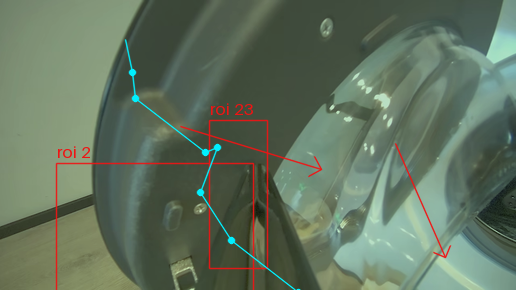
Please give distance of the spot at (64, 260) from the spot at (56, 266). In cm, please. 2.0 centimetres
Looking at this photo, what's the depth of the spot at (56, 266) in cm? 50.5 centimetres
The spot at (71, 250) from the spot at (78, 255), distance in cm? 3.0 centimetres
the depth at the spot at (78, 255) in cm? 54.3 centimetres
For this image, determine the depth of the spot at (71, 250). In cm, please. 54.9 centimetres
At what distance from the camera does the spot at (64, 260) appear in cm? 52.1 centimetres
